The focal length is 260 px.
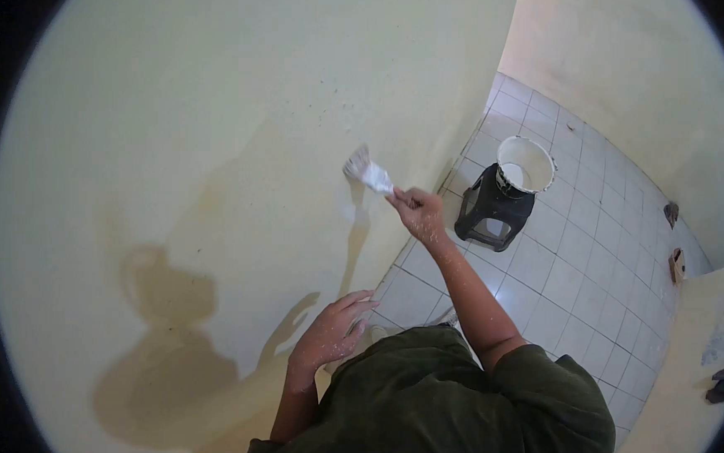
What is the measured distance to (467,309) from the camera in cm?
40.0

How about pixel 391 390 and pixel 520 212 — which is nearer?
pixel 391 390

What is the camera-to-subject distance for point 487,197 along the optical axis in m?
1.132

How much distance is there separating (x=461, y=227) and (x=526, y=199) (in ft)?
1.555

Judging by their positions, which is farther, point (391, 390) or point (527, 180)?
point (527, 180)

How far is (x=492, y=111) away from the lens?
1678mm

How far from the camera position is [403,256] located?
5.019 feet

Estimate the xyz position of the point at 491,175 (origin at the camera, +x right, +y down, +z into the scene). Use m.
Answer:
(0.623, -0.253, 1.108)

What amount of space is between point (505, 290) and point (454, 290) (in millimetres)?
1155

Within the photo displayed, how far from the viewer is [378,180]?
45.8 cm

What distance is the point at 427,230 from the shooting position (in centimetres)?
45.2

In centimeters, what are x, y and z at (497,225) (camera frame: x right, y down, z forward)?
(86.4, -1.4, 147.9)

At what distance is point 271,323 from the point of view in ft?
1.534

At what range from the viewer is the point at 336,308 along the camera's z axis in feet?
1.341

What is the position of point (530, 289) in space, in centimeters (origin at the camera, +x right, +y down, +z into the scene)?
(103.2, 38.3, 129.1)

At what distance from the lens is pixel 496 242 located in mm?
1338

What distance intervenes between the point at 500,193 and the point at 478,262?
1.698 feet

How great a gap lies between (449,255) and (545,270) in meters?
1.359

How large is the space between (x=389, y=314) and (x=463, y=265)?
108.2 cm

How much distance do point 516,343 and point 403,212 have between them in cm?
32.0
